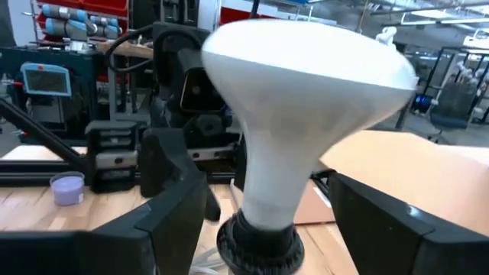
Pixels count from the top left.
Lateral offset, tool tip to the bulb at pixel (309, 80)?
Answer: right: 1.1 cm
